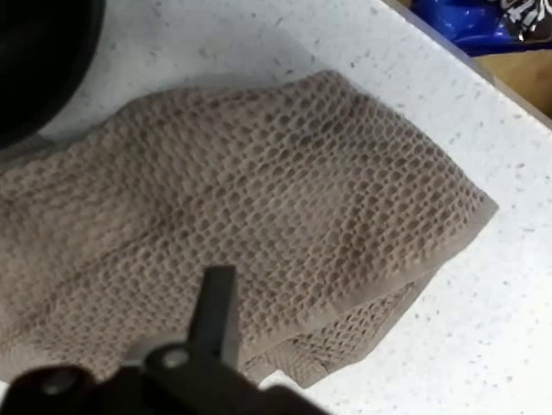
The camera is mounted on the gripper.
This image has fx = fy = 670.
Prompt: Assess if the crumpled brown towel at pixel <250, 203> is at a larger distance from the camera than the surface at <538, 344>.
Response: No.

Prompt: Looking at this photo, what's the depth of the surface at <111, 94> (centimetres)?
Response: 27.3 cm.

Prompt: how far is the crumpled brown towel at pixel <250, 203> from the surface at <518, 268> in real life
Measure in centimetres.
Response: 13.9 cm.

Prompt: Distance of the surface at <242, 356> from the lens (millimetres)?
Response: 276 mm.

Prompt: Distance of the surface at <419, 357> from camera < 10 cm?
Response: No.

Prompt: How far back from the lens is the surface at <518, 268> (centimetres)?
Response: 30.5 cm.

